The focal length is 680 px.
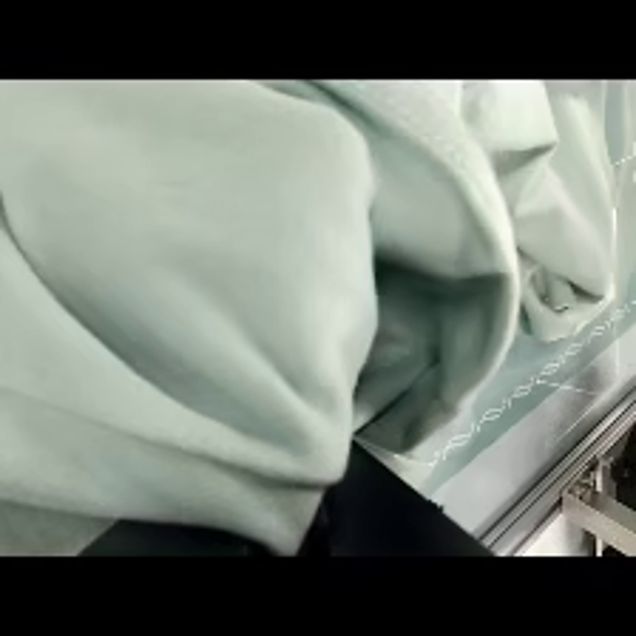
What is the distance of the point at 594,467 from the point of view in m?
0.510

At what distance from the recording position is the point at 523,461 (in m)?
0.454

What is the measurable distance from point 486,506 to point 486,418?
0.060 meters

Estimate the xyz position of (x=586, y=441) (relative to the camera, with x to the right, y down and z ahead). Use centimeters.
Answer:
(21.5, 8.3, 50.6)

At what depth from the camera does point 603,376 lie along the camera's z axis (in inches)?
20.53

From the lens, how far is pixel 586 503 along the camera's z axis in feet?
1.575

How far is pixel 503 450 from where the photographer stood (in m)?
0.433

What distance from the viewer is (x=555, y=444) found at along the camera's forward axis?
48.2 cm

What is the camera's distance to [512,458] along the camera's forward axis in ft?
1.453

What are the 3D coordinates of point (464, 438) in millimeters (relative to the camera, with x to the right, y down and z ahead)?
(98, 64, 398)

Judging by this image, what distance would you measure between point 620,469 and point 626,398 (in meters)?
0.057

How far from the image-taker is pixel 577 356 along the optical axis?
0.484 meters

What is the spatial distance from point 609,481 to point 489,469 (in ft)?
0.532

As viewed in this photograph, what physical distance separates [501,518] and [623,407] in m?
0.170

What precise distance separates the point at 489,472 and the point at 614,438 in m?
0.155

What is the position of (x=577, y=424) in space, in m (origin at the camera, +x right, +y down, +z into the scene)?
(0.208, 0.070, 0.503)

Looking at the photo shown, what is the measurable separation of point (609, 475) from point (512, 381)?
6.62 inches

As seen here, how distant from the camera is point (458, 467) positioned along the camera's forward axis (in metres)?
0.398
